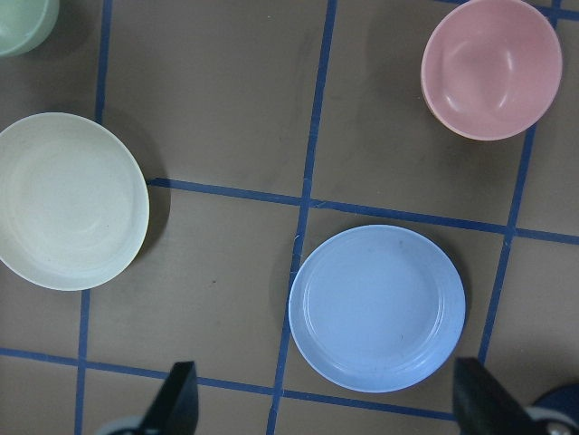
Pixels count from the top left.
Question: Edge to edge, how wide is the blue plate @ (377,309) in m?
Answer: That'd be about 0.202 m.

Question: Tell me how far into the scene the blue plate @ (377,309) sits, measured from the camera. (Unit: m)
Answer: It's about 0.503 m away.

